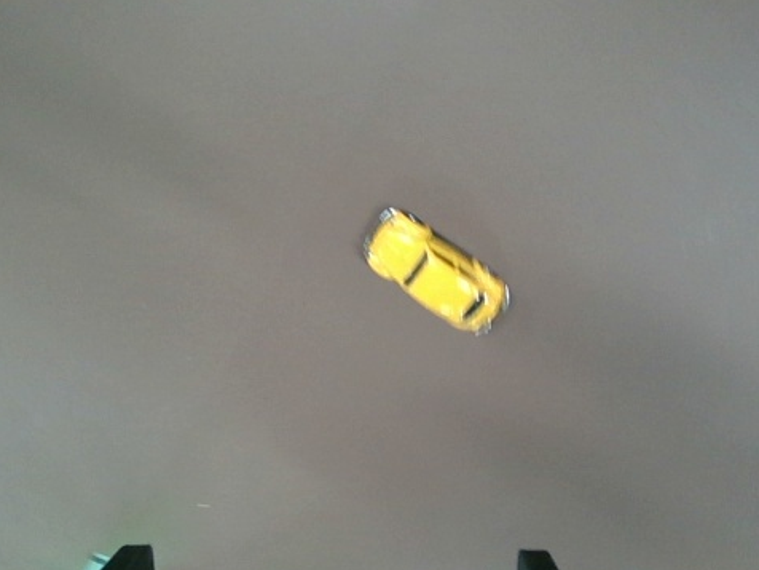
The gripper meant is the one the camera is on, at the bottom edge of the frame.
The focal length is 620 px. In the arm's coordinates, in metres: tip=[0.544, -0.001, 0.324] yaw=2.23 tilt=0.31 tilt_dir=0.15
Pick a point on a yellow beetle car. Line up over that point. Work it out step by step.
Yellow beetle car: at (447, 280)
Going straight down, the gripper lands at: (424, 267)
Offset right in the image ≈ 0.016 m
Offset up in the image ≈ -0.009 m
Image right, in the arm's axes = (cos(yaw), sin(yaw)) = (cos(2.23), sin(2.23)) = (-0.612, 0.790)
Image up, in the arm's axes = (-sin(yaw), cos(yaw)) = (-0.790, -0.612)
Move = offset right × image right + offset up × image up = 0.016 × (-0.612, 0.790) + (-0.009) × (-0.790, -0.612) = (-0.003, 0.018) m
Goal = tip + move = (0.544, -0.001) + (-0.003, 0.018) = (0.541, 0.017) m
Length of the move = √((-0.003)² + 0.018²) = 0.018 m
Already lined up (within 0.02 m)? 0.018 < 0.02, so yes
